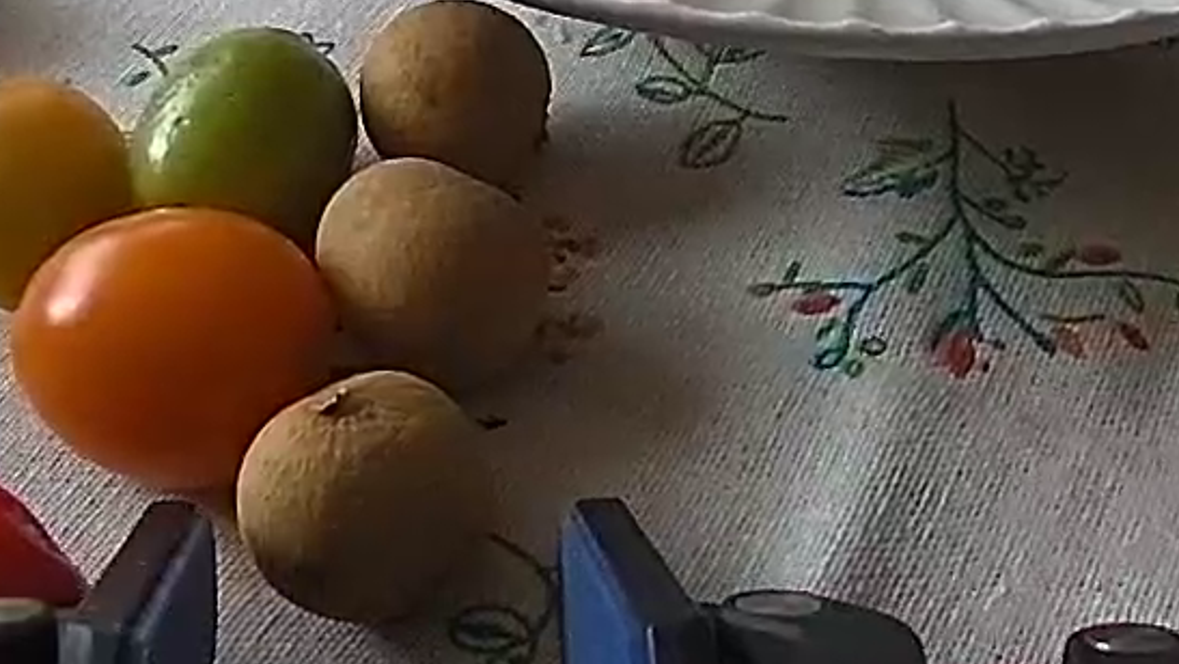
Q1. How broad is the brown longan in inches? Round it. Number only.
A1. 1

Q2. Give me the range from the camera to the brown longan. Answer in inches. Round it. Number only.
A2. 6

